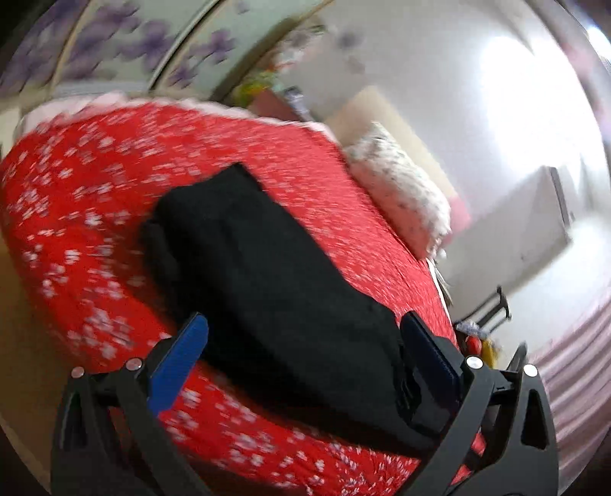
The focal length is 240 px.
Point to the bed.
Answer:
[96, 244]

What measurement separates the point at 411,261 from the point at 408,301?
0.50 metres

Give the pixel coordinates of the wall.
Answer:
(508, 95)

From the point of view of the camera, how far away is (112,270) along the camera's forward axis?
0.400 ft

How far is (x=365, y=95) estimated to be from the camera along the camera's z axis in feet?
5.00

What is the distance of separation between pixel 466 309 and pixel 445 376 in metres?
2.76

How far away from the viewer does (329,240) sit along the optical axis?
472 millimetres

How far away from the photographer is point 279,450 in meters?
0.13

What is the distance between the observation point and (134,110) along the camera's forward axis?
7.62 inches

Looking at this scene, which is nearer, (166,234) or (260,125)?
(166,234)

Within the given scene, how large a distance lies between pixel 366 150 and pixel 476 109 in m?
1.32

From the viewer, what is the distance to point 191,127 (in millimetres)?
281

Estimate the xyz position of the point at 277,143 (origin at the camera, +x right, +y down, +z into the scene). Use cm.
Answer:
(-7.2, -29.2, 59.2)

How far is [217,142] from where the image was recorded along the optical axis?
1.083ft

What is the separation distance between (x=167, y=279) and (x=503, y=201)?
257.7 centimetres

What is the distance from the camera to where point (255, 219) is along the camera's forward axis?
22.3cm

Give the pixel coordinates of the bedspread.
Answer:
[88, 214]

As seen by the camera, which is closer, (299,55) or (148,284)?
(148,284)

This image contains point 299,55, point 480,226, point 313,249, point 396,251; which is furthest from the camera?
point 480,226

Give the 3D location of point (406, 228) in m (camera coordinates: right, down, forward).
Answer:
(0.571, -0.124, 1.225)
